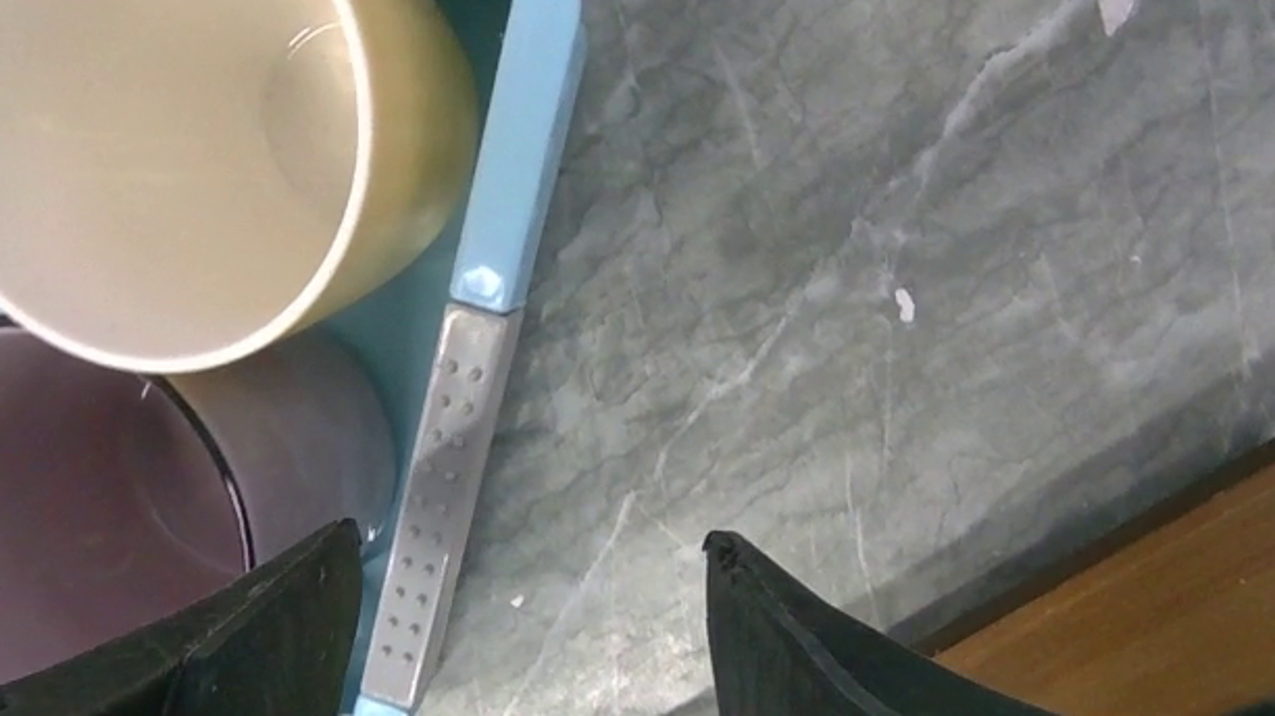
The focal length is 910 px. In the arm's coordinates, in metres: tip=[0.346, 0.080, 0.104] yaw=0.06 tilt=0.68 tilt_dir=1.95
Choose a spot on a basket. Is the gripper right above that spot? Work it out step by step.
Basket: pixel (455, 438)
Spot straight below the gripper: (630, 424)
Offset right in the image ≈ -0.015 m
Offset up in the image ≈ 0.016 m
Image right, in the arm's axes = (cos(yaw), sin(yaw)) = (cos(0.06), sin(0.06)) = (0.998, 0.060)
Image up, in the arm's axes = (-sin(yaw), cos(yaw)) = (-0.060, 0.998)
Move = offset right × image right + offset up × image up = -0.015 × (0.998, 0.060) + 0.016 × (-0.060, 0.998) = (-0.016, 0.015) m
Target = tip + move = (0.346, 0.080) + (-0.016, 0.015) = (0.330, 0.095) m
Length of the move = √((-0.016)² + 0.015²) = 0.022 m
Lined up (within 0.02 m)? 0.022 ≥ 0.02, so no
